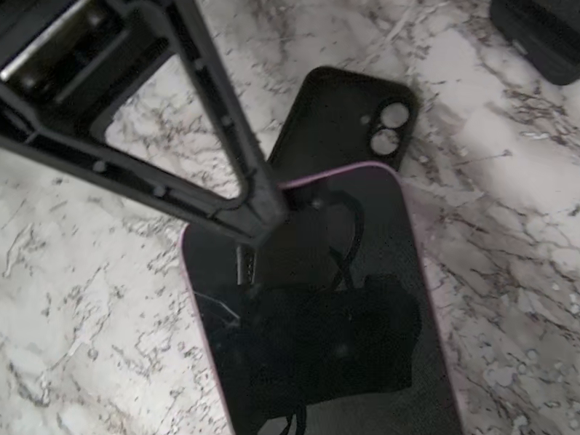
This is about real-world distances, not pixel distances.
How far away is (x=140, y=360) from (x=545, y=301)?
21.3cm

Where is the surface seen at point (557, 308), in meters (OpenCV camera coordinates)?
(0.137, 0.043, 0.227)

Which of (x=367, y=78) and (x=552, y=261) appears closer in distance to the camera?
(x=552, y=261)

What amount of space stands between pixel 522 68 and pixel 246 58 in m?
0.18

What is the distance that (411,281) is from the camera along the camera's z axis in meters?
0.15

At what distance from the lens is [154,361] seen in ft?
0.90

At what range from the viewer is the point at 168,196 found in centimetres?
15.2

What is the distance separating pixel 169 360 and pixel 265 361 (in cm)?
13.1

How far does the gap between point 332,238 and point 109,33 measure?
0.08 m

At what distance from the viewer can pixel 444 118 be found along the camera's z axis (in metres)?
0.28

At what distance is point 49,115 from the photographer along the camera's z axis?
0.468ft

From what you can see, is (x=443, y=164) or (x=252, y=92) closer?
(x=443, y=164)

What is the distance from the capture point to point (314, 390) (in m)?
0.16

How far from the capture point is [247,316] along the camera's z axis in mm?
157

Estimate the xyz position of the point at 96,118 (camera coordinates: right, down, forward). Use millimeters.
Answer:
(-53, -27, 156)

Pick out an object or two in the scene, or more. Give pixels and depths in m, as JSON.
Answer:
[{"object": "black phone case", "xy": [342, 122], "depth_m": 0.296}]

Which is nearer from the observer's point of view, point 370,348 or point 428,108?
point 370,348

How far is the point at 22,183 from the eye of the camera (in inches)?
13.32
